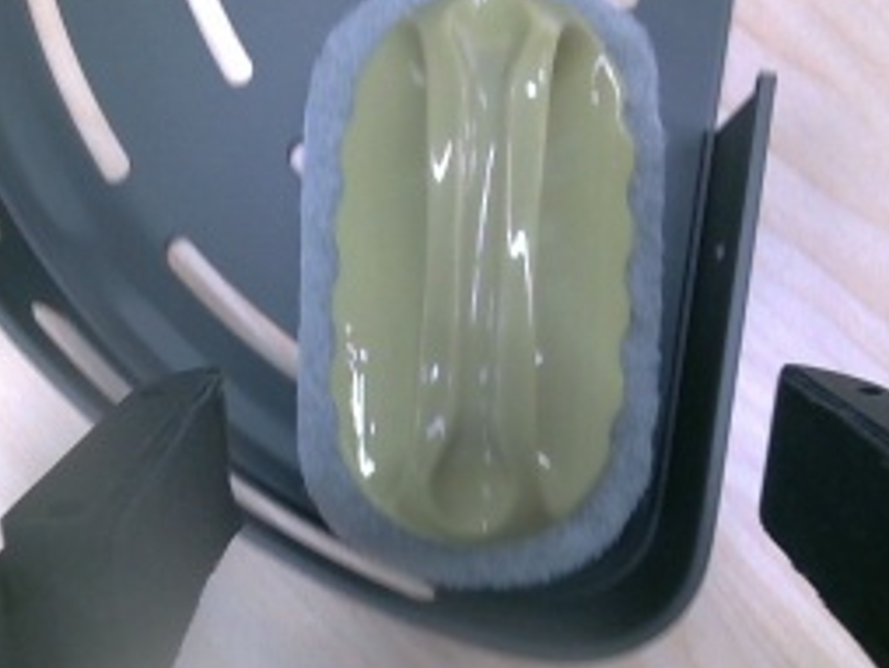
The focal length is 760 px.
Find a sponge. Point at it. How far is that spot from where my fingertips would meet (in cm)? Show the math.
Where the fingertips would meet: pixel (489, 411), depth ≈ 11.2 cm
Sponge: pixel (484, 131), depth ≈ 14.8 cm
Ahead = object depth - fingertip depth = 14.8 - 11.2 = 3.6 cm
Right of the fingertips ≈ 0.2 cm
Down from the fingertips ≈ -5.2 cm
Distance = sqrt(ahead^2 + right^2 + down^2) = sqrt(3.6^2 + 0.2^2 + (-5.2)^2) = 6.3 cm
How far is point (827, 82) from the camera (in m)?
0.185
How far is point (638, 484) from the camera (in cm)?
16.5
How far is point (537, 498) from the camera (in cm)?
15.5
